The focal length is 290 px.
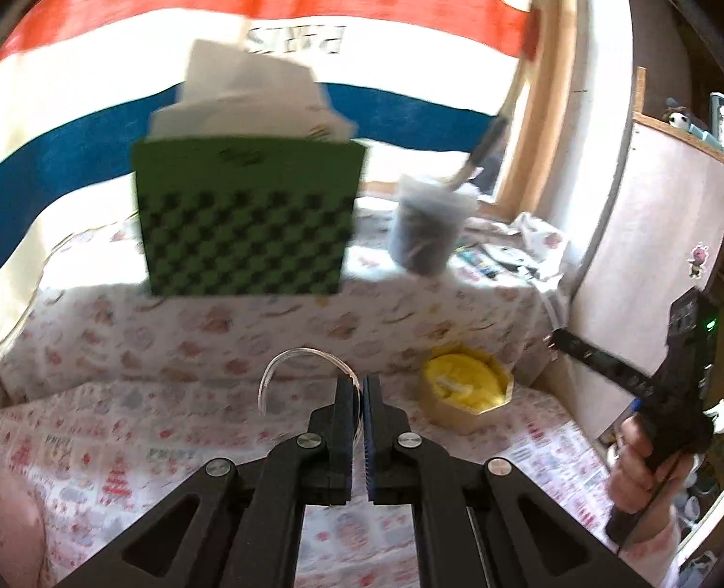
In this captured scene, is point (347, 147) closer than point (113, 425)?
Yes

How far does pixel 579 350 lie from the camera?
18.1cm

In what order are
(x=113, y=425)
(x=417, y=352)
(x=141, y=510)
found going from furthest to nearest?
(x=417, y=352) > (x=113, y=425) > (x=141, y=510)

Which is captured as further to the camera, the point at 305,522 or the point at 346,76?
the point at 346,76

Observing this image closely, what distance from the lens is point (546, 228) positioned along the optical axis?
0.404 meters

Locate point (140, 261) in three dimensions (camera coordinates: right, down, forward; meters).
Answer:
(-0.223, -0.036, 0.231)

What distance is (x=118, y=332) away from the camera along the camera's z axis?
0.223 metres

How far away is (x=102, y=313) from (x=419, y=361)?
38.7 centimetres

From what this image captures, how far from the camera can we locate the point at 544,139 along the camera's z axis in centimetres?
38.9

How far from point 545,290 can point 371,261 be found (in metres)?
0.273

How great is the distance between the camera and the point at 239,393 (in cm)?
29.5

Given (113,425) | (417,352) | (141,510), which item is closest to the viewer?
(141,510)

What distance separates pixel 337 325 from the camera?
30.4cm

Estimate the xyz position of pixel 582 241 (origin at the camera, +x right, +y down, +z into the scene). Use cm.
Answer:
(36.7, -9.2, 37.8)

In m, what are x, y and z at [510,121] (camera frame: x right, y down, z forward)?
(0.146, -0.171, 0.223)

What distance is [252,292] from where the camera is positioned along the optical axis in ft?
0.750

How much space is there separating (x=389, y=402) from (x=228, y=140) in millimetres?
314

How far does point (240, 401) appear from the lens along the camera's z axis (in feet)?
0.943

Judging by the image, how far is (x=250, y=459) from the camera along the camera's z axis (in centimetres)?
23.3

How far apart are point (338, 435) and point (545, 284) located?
0.427 m

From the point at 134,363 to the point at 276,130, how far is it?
28.5 cm

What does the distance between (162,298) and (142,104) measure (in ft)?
0.570

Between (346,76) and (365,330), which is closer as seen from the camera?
(346,76)
